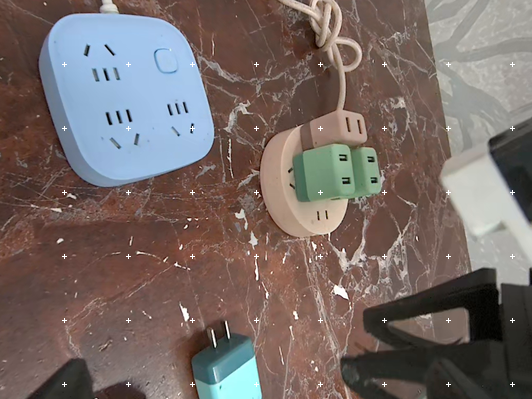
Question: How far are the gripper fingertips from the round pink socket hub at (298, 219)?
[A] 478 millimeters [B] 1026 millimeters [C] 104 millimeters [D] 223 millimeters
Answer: D

